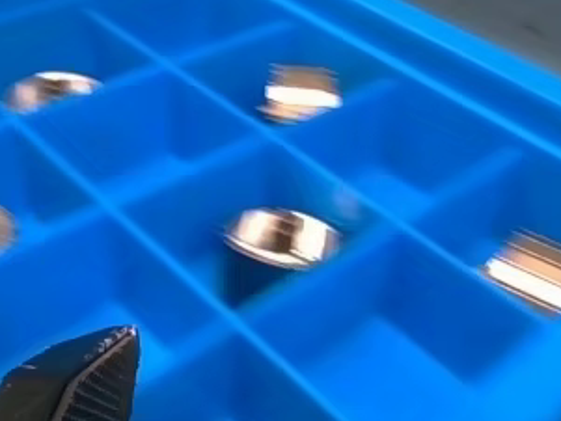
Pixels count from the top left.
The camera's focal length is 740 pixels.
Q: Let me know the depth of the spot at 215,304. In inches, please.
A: 7.1 in.
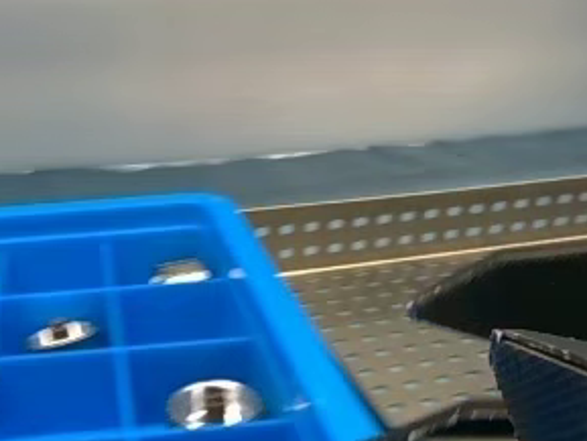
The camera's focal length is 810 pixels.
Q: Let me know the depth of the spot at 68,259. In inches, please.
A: 14.2 in.
